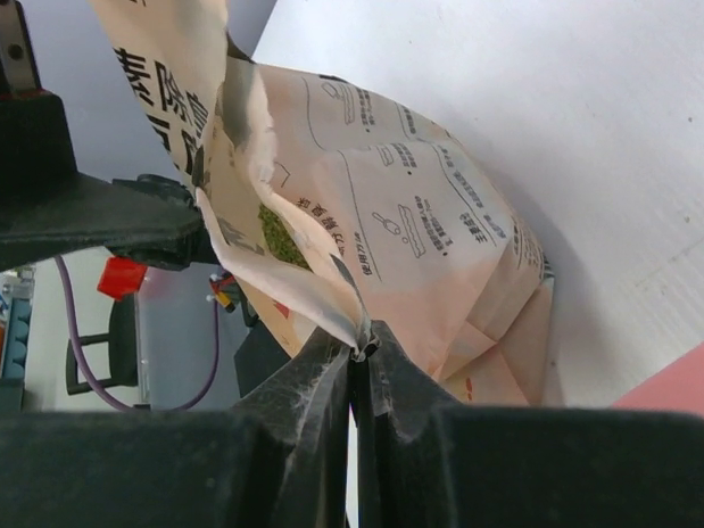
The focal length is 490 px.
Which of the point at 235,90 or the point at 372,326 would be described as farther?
the point at 235,90

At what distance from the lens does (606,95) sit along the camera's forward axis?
23.1 cm

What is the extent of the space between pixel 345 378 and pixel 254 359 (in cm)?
43.8

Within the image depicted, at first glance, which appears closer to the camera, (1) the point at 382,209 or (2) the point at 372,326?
(2) the point at 372,326

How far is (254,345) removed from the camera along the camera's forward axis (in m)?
0.53

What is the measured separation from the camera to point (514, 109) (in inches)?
10.88

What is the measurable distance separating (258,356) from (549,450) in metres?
0.50

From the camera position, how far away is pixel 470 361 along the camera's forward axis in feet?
0.73

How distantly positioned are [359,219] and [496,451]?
0.14 metres

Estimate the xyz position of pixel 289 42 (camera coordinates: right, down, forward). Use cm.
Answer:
(-7.0, -24.9, 55.2)

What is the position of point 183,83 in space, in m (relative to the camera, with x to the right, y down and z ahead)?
(-0.056, -0.060, 0.164)

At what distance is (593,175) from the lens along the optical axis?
0.23 m

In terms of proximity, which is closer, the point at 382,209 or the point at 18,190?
the point at 382,209

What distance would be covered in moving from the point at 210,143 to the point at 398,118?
10.9 cm

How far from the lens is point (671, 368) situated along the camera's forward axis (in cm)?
12.1

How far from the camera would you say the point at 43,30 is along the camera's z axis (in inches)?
23.84

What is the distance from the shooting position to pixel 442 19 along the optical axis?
1.105ft

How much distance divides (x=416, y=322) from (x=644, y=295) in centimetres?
10.8

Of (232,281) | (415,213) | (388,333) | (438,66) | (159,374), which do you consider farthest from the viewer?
(159,374)

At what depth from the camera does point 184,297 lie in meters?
0.79

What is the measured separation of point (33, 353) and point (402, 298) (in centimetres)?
267.5

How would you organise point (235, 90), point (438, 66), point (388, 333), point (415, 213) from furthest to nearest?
point (438, 66) > point (415, 213) > point (235, 90) > point (388, 333)

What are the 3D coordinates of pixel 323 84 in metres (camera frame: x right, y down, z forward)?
(-0.013, -0.080, 0.220)
